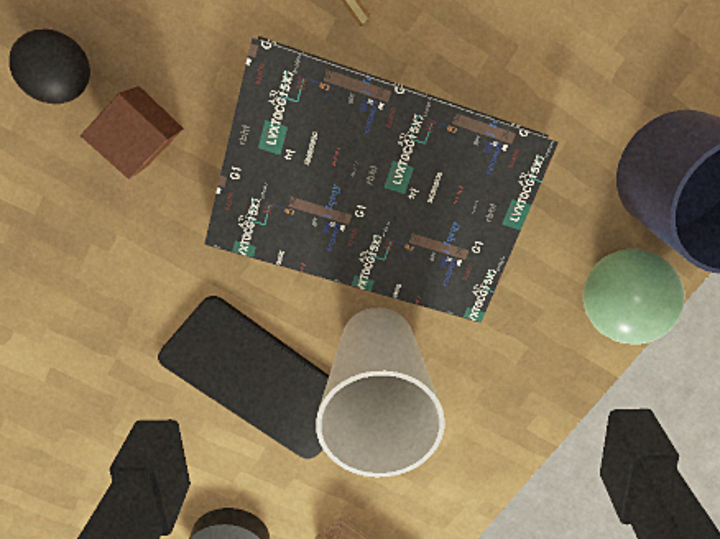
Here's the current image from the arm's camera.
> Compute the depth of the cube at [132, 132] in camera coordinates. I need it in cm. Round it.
Close to 39 cm.
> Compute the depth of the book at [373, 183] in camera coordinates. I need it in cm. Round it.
Close to 41 cm.
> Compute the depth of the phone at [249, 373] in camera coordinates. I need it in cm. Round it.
Close to 49 cm.
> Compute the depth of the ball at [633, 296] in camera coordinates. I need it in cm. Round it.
Close to 40 cm.
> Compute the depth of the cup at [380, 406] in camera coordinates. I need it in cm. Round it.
Close to 45 cm.
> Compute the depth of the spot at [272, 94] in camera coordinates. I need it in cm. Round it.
Close to 39 cm.
